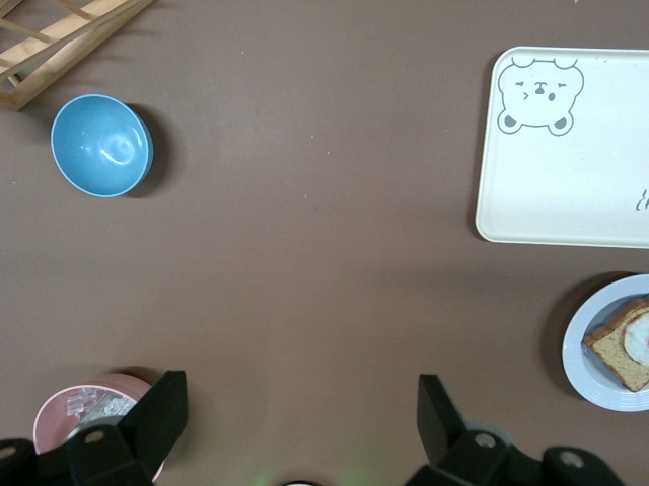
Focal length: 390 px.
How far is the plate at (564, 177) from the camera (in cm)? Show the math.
Actual size ~ 26.9 cm
Opposite edges: (561, 244), (567, 49)
Size in pixels = sqrt((567 - 561)**2 + (244 - 49)**2) = 195 px
Depth = focal length * actual size / size in pixels = 390 * 26.9 / 195 = 53.8 cm
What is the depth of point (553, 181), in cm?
56.1
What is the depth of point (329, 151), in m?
0.566
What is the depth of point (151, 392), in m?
0.131
